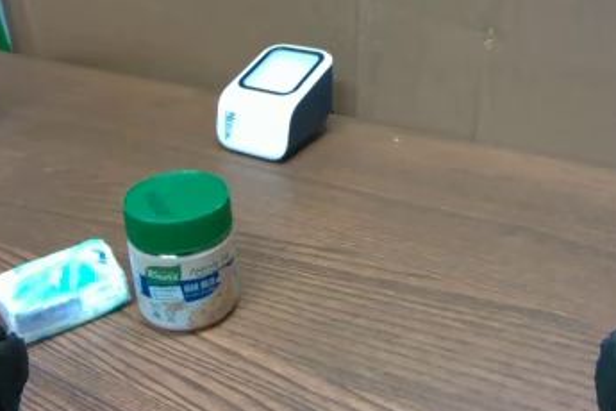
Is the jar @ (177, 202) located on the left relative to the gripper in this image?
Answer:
Yes.
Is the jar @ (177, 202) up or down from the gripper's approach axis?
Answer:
Down.
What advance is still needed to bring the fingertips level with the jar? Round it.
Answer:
24 cm.
